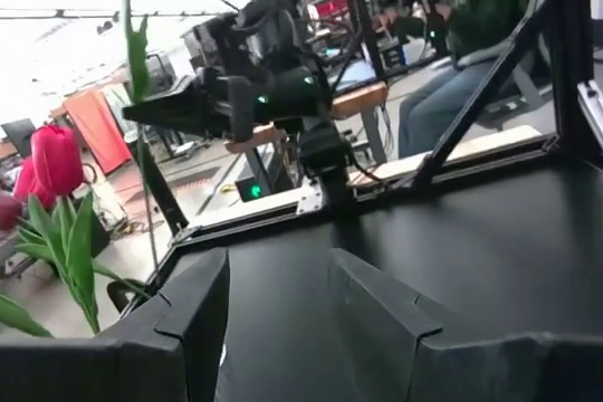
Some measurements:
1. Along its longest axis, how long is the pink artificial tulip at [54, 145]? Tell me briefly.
About 4.6 centimetres, I think.
